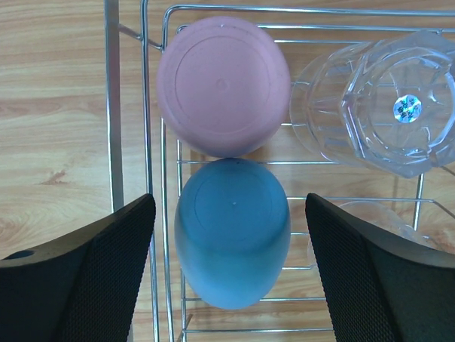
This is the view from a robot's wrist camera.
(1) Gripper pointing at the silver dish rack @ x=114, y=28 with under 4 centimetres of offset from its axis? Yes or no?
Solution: no
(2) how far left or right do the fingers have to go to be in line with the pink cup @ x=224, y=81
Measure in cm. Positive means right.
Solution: -0.2
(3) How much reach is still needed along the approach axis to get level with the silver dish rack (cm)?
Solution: 4.8
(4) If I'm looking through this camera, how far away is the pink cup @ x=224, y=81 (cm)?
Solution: 11.1
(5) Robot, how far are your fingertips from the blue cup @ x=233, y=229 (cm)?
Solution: 2.2
